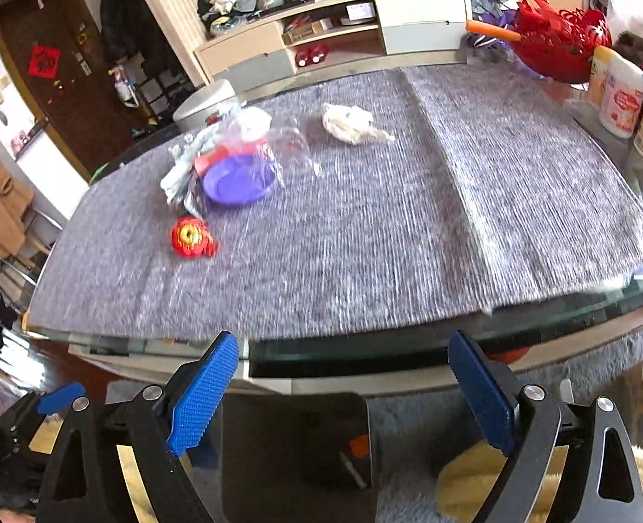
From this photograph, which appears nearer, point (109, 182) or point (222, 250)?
point (222, 250)

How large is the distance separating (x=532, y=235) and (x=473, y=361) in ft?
0.47

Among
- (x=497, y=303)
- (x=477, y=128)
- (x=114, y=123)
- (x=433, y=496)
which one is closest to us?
(x=497, y=303)

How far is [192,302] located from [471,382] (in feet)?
0.71

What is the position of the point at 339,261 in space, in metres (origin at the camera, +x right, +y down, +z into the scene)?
(0.013, 0.000, 0.206)

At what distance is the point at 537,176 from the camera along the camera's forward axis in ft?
0.63

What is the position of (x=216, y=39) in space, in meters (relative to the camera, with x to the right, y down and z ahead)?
(-0.594, -1.187, 1.123)

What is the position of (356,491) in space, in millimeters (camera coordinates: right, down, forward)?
(33, 248, 233)

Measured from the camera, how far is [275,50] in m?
1.19

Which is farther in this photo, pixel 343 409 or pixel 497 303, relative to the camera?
pixel 343 409

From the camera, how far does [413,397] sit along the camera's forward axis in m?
0.46

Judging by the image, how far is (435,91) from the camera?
0.30 meters

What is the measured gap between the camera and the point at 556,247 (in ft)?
0.51

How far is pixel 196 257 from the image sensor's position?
256 mm

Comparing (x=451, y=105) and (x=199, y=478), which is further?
(x=199, y=478)

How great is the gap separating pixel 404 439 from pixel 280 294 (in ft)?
1.33

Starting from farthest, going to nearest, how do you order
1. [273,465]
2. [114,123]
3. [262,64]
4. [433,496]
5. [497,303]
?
[114,123] → [262,64] → [433,496] → [273,465] → [497,303]

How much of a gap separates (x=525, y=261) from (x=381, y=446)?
43.1 cm

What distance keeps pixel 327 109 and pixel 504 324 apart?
0.919ft

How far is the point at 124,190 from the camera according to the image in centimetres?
43.2

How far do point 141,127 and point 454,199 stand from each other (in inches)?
101.40

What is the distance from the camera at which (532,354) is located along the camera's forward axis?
37.5 centimetres

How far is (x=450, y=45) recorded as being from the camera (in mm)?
1047
